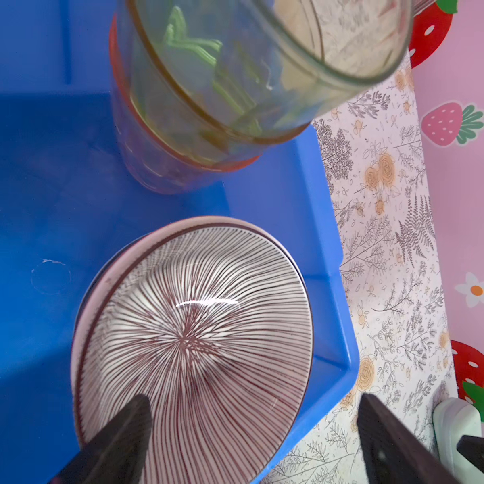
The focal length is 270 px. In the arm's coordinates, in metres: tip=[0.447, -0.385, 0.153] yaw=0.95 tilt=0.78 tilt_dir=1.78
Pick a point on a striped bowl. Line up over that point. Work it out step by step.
Striped bowl: pixel (195, 334)
Going straight down, the gripper lands at: (184, 360)
Error right in the image ≈ 0.006 m
Error up in the image ≈ 0.013 m
Image right, in the arm's axes = (cos(yaw), sin(yaw)) = (cos(0.95), sin(0.95)) = (0.582, 0.813)
Image up, in the arm's axes = (-sin(yaw), cos(yaw)) = (-0.813, 0.582)
Move = error right * image right + error up * image up = 0.006 * (0.582, 0.813) + 0.013 * (-0.813, 0.582) = (-0.007, 0.012) m
New position = tip + move = (0.447, -0.385) + (-0.007, 0.012) = (0.440, -0.373) m
Length of the move = sqrt((-0.007)^2 + 0.012^2) = 0.014 m
Already lined up (within 0.02 m)? 0.014 < 0.02, so yes
